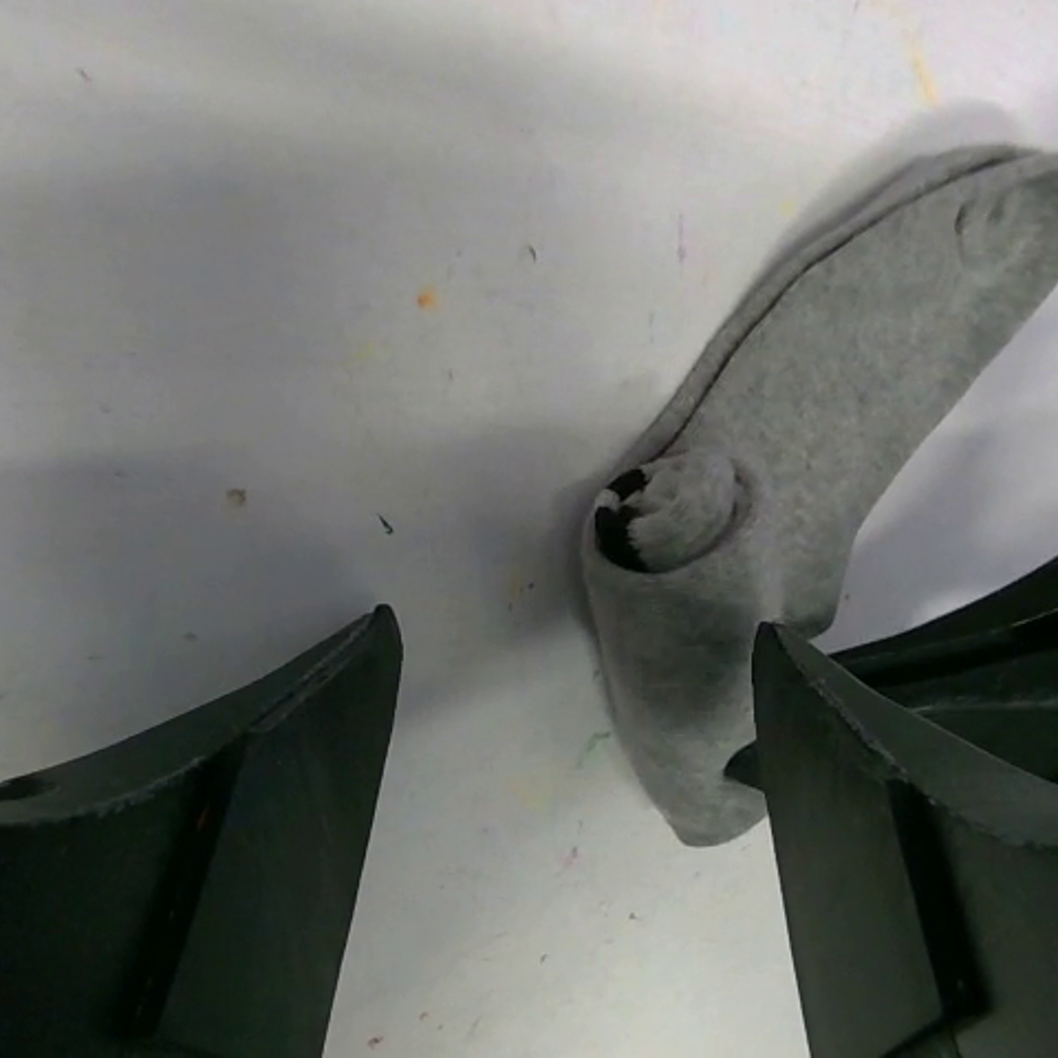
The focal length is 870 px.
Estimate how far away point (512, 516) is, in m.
0.166
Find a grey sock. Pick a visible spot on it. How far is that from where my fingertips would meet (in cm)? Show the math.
Where the fingertips would meet: pixel (575, 637), depth ≈ 14.9 cm
Grey sock: pixel (748, 490), depth ≈ 17.0 cm
Forward = object depth - fingertip depth = 17.0 - 14.9 = 2.1 cm
Right of the fingertips ≈ 3.3 cm
Down from the fingertips ≈ -2.6 cm
Straight-line distance = sqrt(forward^2 + right^2 + down^2) = sqrt(2.1^2 + 3.3^2 + (-2.6)^2) = 4.7 cm
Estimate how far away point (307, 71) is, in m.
0.120
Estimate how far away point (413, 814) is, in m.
0.173
